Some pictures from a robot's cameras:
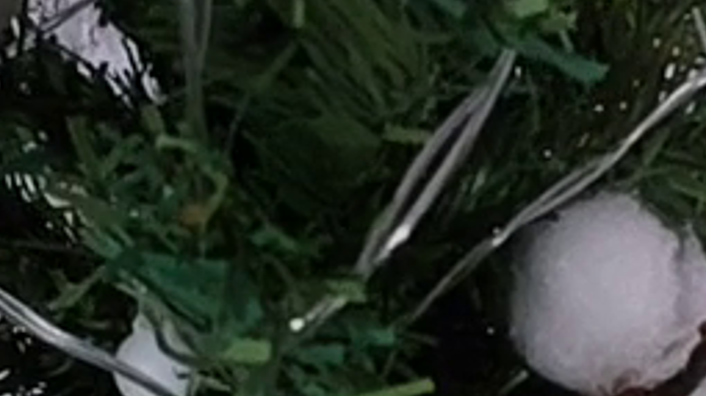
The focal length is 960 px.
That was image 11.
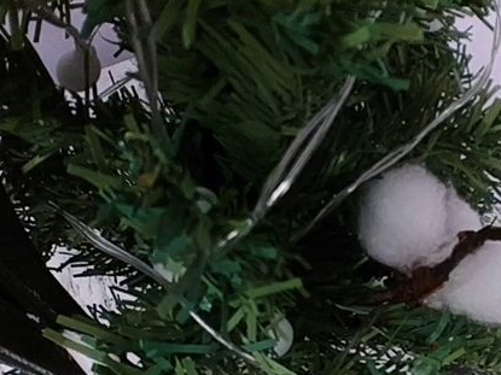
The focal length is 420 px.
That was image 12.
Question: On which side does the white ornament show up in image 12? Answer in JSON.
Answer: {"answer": "right"}

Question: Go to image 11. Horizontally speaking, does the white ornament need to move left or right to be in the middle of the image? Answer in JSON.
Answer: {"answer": "left"}

